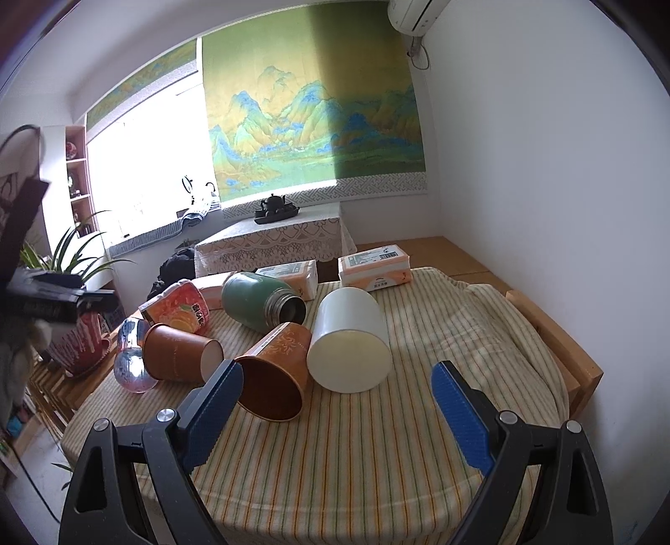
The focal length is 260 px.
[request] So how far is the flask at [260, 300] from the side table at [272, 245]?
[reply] 84.2 centimetres.
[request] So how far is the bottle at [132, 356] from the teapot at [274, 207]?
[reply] 118.2 centimetres.
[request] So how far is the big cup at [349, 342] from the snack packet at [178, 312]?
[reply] 27.0 centimetres.
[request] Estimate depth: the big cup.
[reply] 21.1 centimetres.
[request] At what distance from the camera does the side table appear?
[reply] 110.7 centimetres.
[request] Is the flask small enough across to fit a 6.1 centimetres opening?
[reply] Nope.
